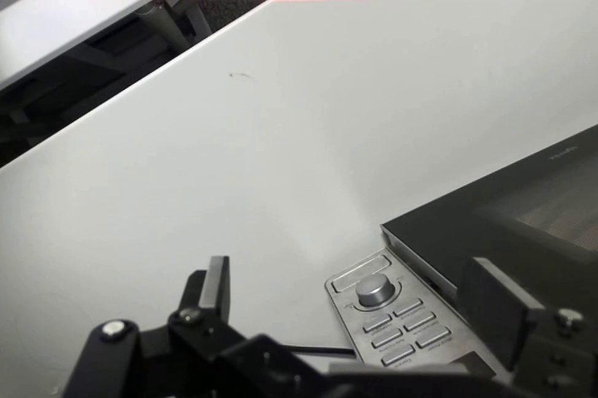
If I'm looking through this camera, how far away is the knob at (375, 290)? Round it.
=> ~36 cm.
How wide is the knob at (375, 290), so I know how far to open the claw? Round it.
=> ~3 cm.
